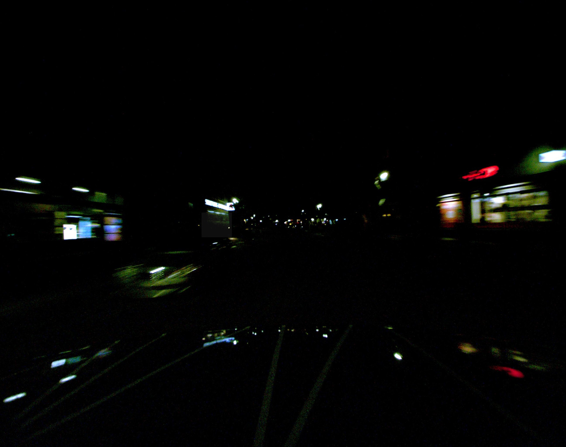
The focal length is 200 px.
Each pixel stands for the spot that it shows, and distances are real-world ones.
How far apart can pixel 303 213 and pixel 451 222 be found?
1171 inches

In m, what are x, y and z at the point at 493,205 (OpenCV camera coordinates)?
(12.93, -1.22, 12.28)

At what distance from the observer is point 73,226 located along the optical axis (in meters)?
8.28

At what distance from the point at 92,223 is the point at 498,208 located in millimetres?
20789

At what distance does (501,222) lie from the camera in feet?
38.8

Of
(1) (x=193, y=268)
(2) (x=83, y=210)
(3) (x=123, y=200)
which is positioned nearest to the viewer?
(1) (x=193, y=268)

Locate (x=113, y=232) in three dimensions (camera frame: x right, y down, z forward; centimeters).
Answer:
(-757, 28, 882)

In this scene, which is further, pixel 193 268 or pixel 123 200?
pixel 123 200

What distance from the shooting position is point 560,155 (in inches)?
347

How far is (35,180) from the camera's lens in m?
5.72

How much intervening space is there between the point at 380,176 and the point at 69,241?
22729mm

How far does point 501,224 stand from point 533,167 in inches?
129

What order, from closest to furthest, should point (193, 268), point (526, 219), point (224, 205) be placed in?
point (193, 268) < point (526, 219) < point (224, 205)

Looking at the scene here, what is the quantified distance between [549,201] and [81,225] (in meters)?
19.8

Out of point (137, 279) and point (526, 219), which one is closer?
point (137, 279)

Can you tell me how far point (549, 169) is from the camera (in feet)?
30.1

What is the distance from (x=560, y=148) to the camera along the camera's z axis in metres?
8.82

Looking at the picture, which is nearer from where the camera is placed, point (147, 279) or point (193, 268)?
point (147, 279)

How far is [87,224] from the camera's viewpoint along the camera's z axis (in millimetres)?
7474

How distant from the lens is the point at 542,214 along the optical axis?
33.3ft

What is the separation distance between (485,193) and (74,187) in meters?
14.4

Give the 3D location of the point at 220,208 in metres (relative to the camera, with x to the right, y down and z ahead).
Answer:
(-7.24, -1.92, 22.76)

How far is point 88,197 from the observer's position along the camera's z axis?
352 inches
